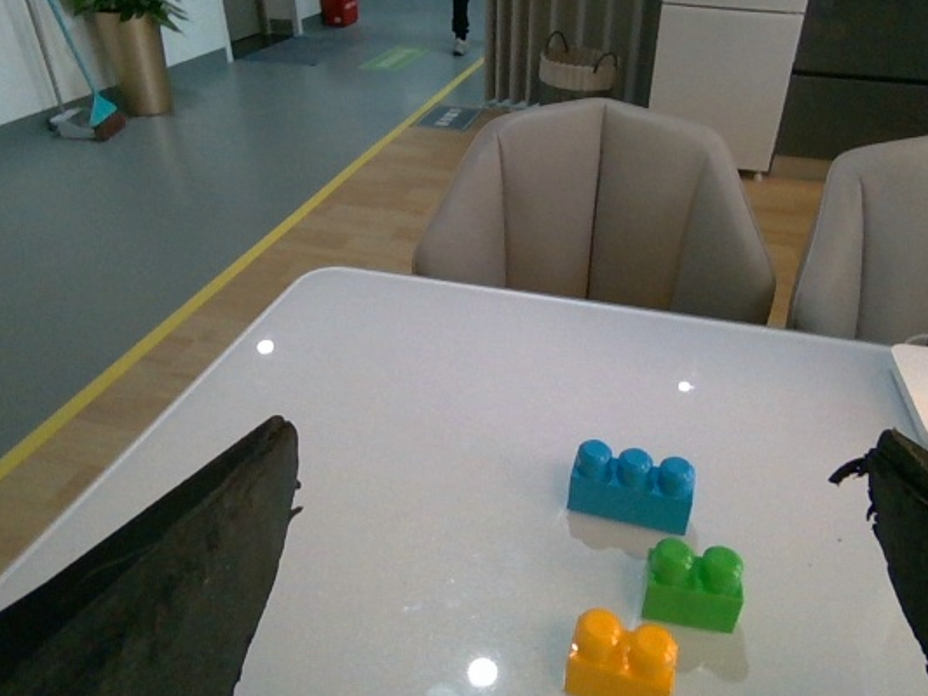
the green brick left/right from fingers - Right 11.0 centimeters.
the yellow block left/right from fingers - Right 5.5 centimeters.
tool tip to the yellow block along axis - 16.9 centimeters.
the green brick vertical alignment error from the tool axis, hand camera - Down 32.3 centimeters.
fingers to the green brick forward along the gripper's axis - 22.5 centimeters.
